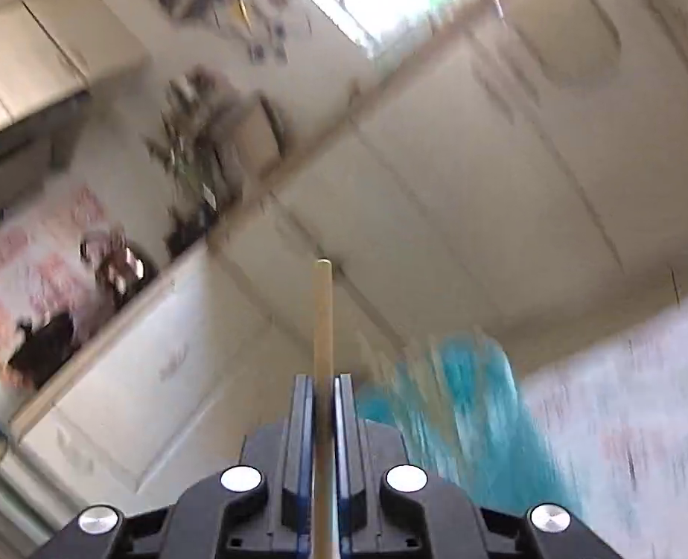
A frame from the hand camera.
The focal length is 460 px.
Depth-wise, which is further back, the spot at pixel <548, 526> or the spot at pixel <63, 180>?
I'd go with the spot at pixel <63, 180>.
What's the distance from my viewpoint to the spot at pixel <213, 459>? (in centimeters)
Approximately 129 cm.
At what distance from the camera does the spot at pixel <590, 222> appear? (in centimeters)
It's about 94 cm away.
